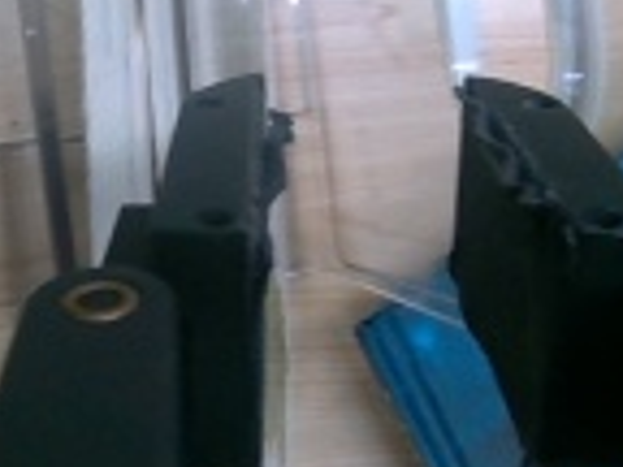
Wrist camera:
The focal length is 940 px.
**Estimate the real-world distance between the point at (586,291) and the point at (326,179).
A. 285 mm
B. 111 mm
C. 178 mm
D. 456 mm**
C

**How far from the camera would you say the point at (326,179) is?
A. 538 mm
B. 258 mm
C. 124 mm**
B

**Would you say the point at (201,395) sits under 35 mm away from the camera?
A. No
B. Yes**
A

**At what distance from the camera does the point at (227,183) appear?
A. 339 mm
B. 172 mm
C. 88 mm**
C

